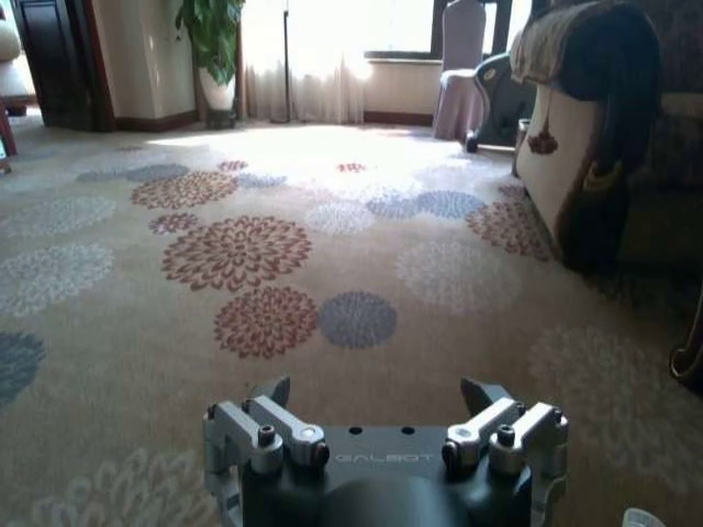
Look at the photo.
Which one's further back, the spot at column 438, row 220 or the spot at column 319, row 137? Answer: The spot at column 319, row 137, I'd say.
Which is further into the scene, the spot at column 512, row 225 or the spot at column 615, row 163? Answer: The spot at column 512, row 225 is the farther one.
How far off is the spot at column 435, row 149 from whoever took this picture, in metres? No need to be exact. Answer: Somewhere near 2.8 m.
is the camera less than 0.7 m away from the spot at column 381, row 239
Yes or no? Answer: no
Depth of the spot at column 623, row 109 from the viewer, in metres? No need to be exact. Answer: Close to 1.1 m.
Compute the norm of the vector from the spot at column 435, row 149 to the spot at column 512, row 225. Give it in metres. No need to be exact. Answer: Roughly 1.3 m.
